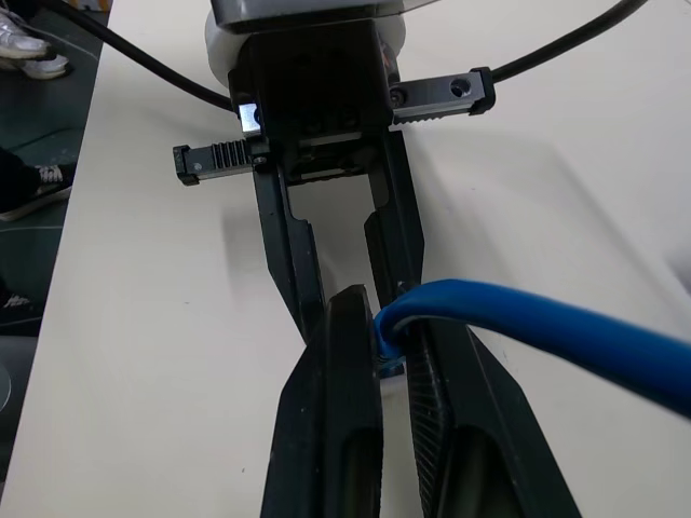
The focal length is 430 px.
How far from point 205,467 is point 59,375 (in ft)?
0.221

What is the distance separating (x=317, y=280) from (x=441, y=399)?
6.9 cm

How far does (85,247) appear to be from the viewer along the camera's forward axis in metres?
0.185

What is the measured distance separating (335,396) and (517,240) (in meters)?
0.146

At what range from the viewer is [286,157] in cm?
12.6

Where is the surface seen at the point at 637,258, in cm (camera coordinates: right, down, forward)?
(12.6, 0.0, 18.1)

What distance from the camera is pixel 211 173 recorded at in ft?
0.458

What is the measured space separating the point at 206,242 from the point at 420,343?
5.28 inches

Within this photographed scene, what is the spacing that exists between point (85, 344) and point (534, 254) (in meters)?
0.185

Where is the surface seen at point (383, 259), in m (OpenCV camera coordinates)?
(0.013, 0.000, 0.132)

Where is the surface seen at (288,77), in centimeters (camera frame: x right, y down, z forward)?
(-1.4, -5.0, 11.7)

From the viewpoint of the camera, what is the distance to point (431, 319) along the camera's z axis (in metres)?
0.074

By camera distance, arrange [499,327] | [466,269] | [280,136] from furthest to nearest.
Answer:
[466,269] → [280,136] → [499,327]

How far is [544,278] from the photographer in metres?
0.175

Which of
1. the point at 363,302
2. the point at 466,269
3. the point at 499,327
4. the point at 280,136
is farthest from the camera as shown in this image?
the point at 466,269

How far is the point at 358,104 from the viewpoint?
0.392ft

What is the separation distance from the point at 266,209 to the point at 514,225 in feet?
0.379

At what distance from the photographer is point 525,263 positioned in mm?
179

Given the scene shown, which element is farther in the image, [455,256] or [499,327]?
[455,256]

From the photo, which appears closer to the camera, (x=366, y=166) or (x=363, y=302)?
(x=363, y=302)

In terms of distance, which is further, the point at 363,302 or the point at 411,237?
the point at 411,237

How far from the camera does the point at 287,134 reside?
11.9 centimetres

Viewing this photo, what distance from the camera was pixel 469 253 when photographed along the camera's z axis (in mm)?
181
